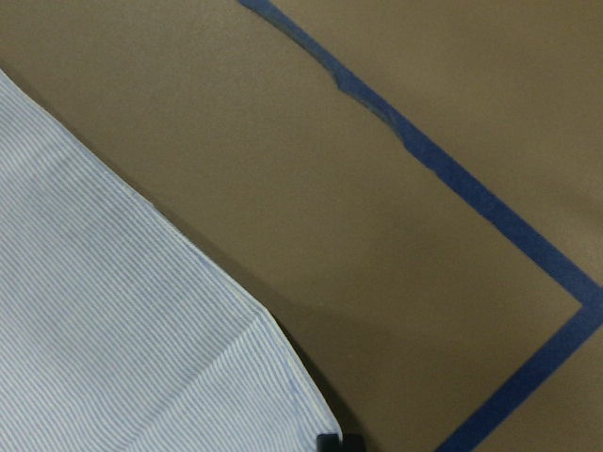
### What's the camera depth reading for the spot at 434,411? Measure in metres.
0.185

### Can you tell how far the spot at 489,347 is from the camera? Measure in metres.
0.182

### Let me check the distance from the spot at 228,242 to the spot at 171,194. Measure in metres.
0.038

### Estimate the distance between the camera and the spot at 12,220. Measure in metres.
0.228

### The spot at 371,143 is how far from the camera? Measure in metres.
0.197

